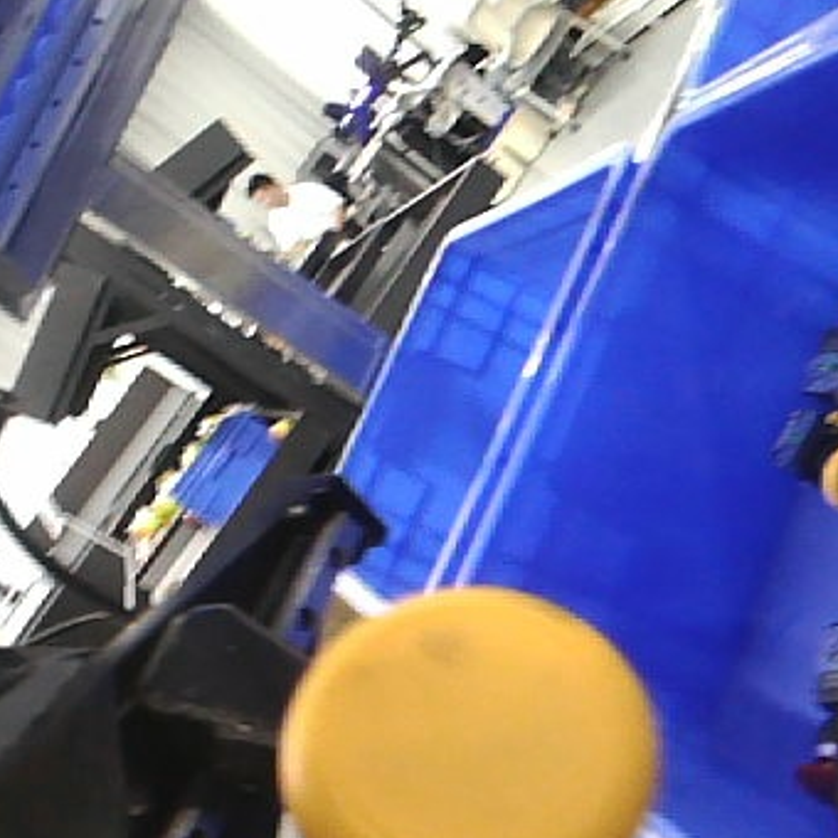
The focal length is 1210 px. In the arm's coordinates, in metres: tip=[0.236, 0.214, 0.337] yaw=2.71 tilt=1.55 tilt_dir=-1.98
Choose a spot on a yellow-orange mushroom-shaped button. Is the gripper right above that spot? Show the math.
Yellow-orange mushroom-shaped button: pixel (471, 750)
Where the gripper would land: (511, 751)
Offset right in the image ≈ -0.003 m
Offset up in the image ≈ 0.001 m
Image right, in the arm's axes = (cos(yaw), sin(yaw)) = (cos(2.71), sin(2.71)) = (-0.908, 0.418)
Image up, in the arm's axes = (-sin(yaw), cos(yaw)) = (-0.418, -0.908)
Move = offset right × image right + offset up × image up = -0.003 × (-0.908, 0.418) + 0.001 × (-0.418, -0.908) = (0.002, -0.002) m
New position = tip + move = (0.236, 0.214) + (0.002, -0.002) = (0.238, 0.212) m
Distance to move = √(0.002² + (-0.002)²) = 0.003 m
Lined up (within 0.02 m)? 0.003 < 0.02, so yes
